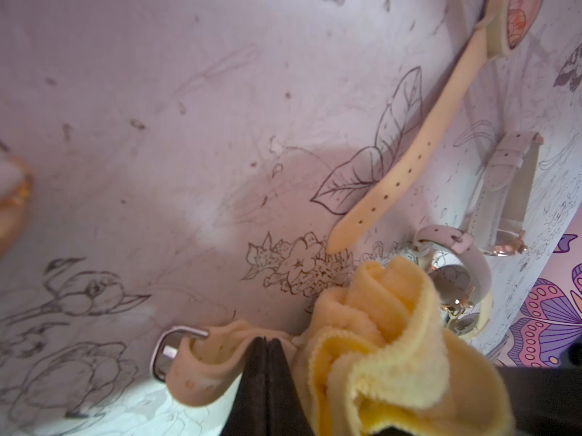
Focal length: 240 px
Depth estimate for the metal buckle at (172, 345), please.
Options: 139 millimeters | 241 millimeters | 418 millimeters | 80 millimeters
80 millimeters

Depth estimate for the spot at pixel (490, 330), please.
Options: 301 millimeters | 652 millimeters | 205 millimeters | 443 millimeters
443 millimeters

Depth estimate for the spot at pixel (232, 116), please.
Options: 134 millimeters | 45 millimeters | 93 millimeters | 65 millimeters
65 millimeters

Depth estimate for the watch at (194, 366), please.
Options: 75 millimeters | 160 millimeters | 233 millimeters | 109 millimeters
75 millimeters

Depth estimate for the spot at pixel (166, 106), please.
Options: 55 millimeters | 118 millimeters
55 millimeters

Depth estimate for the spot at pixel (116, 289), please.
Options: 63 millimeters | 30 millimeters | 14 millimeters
63 millimeters

